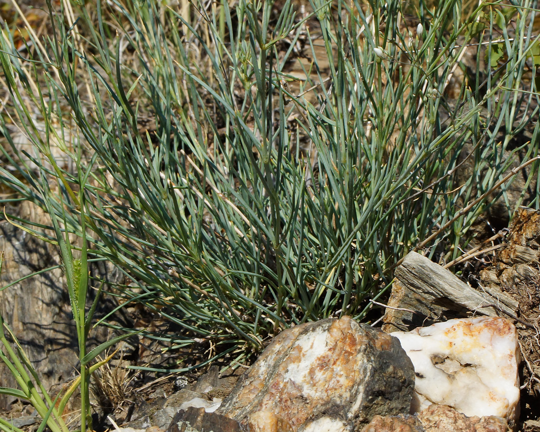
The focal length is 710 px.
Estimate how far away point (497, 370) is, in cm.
46.0
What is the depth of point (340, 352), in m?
0.454
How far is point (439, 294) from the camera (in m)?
0.519
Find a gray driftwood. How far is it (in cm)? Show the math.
Position in the image: (437, 296)
Edges: (391, 294), (516, 303)
Span in the image = √((516 − 391)² + (303 − 294)²) = 125 px
Actual span ≈ 9.2 cm
Depth = focal length × actual span ÷ span in the image = 710 × 9.2 ÷ 125 = 52.3 cm
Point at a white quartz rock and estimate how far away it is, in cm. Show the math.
Position in the image: (466, 365)
Edges: (392, 335), (518, 381)
Span in the image = √((518 − 392)² + (381 − 335)²) = 134 px
Actual span ≈ 8.8 cm
Depth = focal length × actual span ÷ span in the image = 710 × 8.8 ÷ 134 = 46.6 cm
